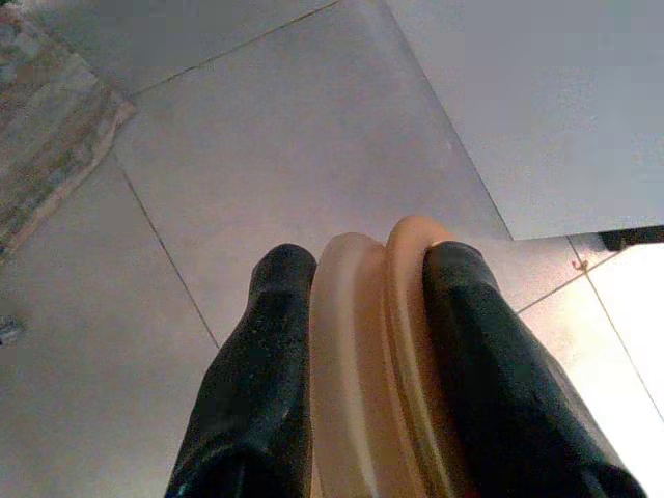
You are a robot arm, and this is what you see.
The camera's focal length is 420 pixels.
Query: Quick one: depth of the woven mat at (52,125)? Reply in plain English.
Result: It's about 63.0 cm away.
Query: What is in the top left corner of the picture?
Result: It looks like the corner of a rug or mat with a mottled, faded pattern.
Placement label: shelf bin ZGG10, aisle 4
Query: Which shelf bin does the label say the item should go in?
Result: The item should go in shelf bin ZGG10.
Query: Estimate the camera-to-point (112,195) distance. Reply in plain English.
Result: Roughly 64.8 cm.
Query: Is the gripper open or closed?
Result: The gripper is closed on the pale, rounded objects between its fingers.
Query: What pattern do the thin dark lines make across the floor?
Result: A grid of large tiles
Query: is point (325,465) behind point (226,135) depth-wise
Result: No
